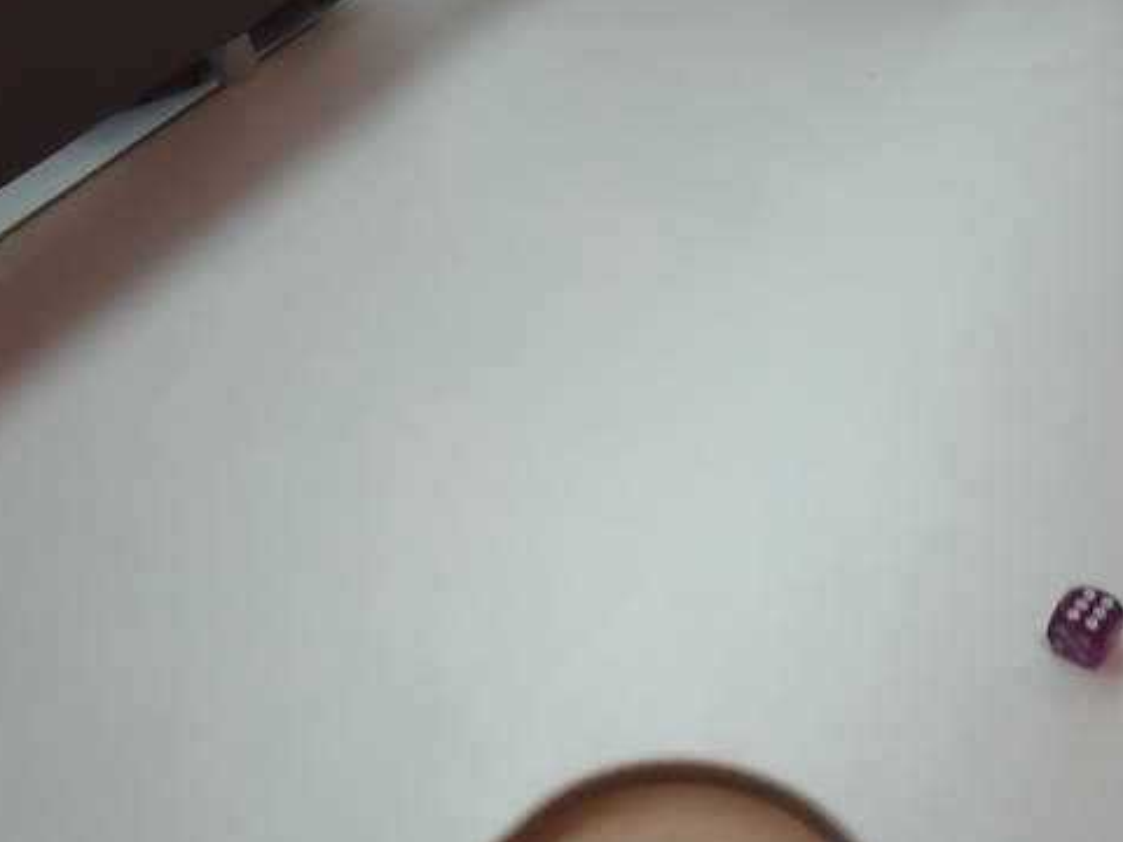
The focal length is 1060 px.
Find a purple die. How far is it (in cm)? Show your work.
Pixel: (1084, 627)
Edges: (1068, 658), (1103, 589)
Apparent size = sqrt((1103 - 1068)^2 + (658 - 589)^2) = 77 px
Real size: about 1.6 cm
Distance = focal length * real size / apparent size = 1060 * 1.6 / 77 = 22.0 cm
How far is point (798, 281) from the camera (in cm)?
34.0
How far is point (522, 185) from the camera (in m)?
0.416
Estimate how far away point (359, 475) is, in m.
0.317
